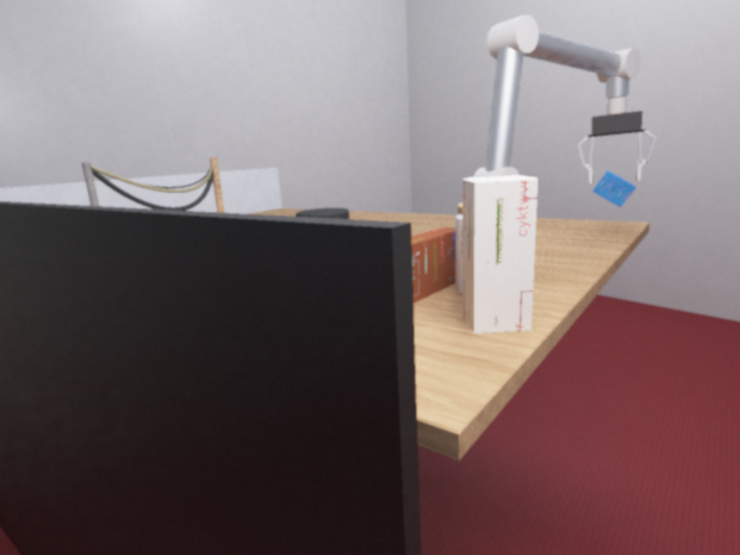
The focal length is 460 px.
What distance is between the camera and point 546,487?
4.745 ft

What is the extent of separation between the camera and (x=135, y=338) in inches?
19.25

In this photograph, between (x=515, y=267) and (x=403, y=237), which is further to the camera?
(x=515, y=267)

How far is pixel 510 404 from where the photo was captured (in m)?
1.925

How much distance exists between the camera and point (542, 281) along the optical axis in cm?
79.4

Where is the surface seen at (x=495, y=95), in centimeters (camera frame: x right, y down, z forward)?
(25.9, -37.6, 94.9)

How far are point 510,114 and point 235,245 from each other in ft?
2.552

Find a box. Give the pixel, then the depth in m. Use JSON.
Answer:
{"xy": [614, 188], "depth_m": 1.229}

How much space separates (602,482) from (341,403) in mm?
1482

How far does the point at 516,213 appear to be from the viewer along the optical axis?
54.7 cm

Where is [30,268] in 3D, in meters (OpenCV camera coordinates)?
(-0.475, -0.012, 0.642)

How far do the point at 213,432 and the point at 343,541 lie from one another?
0.162 m

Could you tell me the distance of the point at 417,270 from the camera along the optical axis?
2.338ft

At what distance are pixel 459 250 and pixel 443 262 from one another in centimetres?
5.5

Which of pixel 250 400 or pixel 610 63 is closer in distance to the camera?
pixel 250 400

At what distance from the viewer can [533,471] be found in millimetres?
1524

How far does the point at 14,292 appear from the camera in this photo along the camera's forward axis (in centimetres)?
71.4

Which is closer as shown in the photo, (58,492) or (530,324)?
(530,324)
